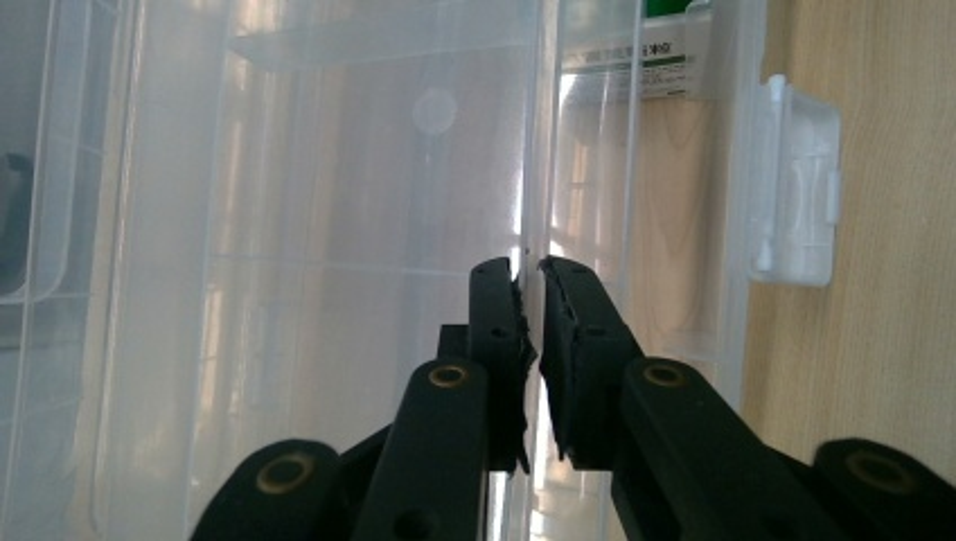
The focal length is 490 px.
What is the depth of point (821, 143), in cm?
18.0
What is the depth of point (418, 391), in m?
0.071
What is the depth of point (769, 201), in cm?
15.6
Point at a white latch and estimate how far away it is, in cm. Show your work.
Pixel: (794, 165)
Edge pixels: (787, 283), (802, 92)
Apparent span = sqrt((802 - 787)^2 + (283 - 92)^2) = 192 px
Actual span ≈ 7.0 cm
Depth = focal length * actual span / apparent span = 490 * 7.0 / 192 = 17.9 cm
